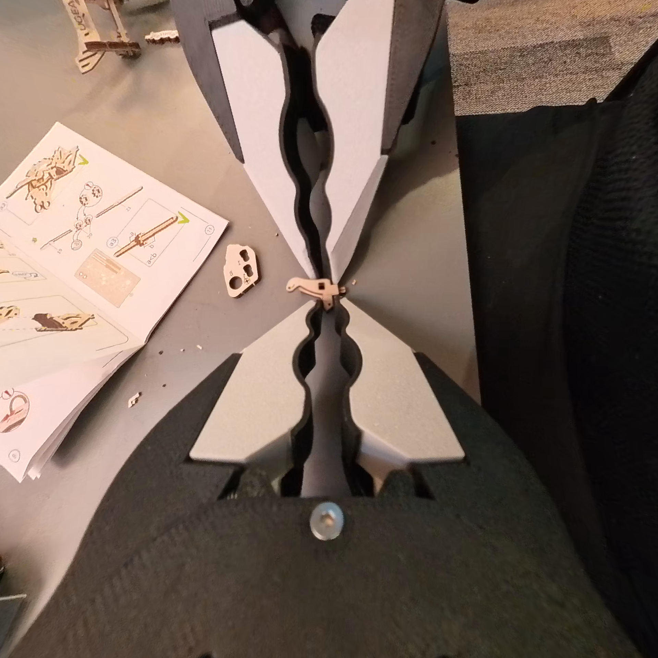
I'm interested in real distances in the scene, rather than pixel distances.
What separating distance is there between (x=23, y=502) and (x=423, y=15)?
283 millimetres

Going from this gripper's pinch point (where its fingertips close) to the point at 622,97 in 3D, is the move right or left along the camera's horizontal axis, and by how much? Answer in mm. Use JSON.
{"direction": "right", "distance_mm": 494}

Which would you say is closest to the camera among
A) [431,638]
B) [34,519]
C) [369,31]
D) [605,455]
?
[431,638]

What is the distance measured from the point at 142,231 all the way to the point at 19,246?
0.085m

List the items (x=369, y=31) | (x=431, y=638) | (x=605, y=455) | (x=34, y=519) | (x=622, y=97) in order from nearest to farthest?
(x=431, y=638) → (x=369, y=31) → (x=605, y=455) → (x=34, y=519) → (x=622, y=97)

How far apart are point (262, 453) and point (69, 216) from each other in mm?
222

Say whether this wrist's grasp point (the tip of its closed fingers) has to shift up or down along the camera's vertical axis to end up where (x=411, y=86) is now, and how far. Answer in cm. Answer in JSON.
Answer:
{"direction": "up", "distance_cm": 6.4}

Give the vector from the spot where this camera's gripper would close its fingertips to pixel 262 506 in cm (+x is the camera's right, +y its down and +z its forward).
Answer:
(-1.3, 4.8, -10.1)

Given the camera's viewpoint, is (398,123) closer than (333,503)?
No

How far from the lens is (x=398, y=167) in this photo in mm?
164

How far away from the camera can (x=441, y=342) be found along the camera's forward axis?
0.471 ft

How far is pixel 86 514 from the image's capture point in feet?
0.487

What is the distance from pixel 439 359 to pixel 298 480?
9.5cm

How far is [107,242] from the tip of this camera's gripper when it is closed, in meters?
0.149

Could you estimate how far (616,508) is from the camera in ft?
0.382

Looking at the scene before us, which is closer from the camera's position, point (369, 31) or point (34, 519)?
point (369, 31)

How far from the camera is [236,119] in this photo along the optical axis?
11.0 centimetres

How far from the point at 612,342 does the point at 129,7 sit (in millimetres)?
390

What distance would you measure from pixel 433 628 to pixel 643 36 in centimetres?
166.8

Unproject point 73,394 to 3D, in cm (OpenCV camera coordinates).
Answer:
(-13.5, 3.5, 14.6)

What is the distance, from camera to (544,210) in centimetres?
15.4

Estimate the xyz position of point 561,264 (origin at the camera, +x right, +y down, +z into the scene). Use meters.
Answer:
(0.124, -0.035, 0.148)

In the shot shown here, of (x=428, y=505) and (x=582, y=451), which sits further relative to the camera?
(x=582, y=451)

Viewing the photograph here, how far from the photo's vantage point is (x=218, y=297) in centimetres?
16.3

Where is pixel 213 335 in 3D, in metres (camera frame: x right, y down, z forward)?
(-0.067, 0.004, 0.159)

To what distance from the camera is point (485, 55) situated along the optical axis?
0.960 metres

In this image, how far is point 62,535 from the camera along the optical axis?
0.485 feet
